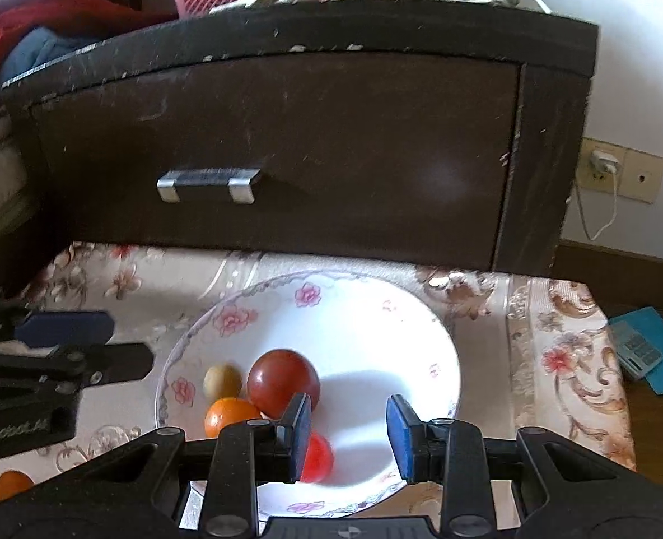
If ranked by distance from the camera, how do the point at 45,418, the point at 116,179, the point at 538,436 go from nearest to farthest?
the point at 538,436, the point at 45,418, the point at 116,179

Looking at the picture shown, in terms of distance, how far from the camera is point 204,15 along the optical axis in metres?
0.248

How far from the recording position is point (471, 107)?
9.58 inches

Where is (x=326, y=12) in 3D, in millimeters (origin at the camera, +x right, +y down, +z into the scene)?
(-5, -165, 228)

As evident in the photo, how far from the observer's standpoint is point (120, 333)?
1.079ft

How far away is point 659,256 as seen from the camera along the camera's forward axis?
2.043 ft

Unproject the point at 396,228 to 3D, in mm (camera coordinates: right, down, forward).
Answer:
(50, -32, 313)

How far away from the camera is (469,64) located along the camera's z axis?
22.7cm

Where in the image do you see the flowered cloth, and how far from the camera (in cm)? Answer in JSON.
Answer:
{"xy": [563, 357], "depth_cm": 25.5}

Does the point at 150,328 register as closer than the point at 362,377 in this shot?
No

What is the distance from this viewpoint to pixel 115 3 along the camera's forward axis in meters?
0.447

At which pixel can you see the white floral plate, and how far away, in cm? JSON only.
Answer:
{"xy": [395, 323], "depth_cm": 27.4}

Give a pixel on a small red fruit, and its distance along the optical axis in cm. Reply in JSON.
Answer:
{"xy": [319, 458], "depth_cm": 19.7}

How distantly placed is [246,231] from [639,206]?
0.671m

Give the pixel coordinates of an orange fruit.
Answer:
(230, 416)

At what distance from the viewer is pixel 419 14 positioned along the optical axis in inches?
8.42

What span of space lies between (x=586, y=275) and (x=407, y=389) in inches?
24.52

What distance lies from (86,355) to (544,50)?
0.288 meters

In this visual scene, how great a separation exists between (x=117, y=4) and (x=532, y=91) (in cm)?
60.8

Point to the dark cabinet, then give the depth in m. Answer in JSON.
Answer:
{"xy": [294, 149], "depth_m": 0.298}

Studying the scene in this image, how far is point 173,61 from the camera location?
0.274 meters

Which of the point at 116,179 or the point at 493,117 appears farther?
the point at 116,179
